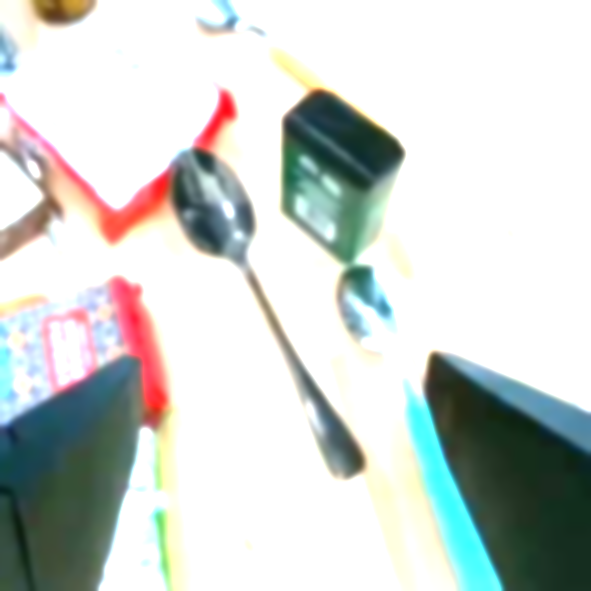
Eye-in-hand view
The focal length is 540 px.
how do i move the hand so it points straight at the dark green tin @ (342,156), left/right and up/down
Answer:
Needs 1.3 in to the right and 1.1 in up to point at the dark green tin @ (342,156).
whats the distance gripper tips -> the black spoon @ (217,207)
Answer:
8.4 in, roughly.
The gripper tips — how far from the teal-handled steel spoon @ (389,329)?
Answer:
About 7.4 in from the teal-handled steel spoon @ (389,329).
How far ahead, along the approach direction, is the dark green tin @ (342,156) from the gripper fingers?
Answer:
It's 6.0 in.
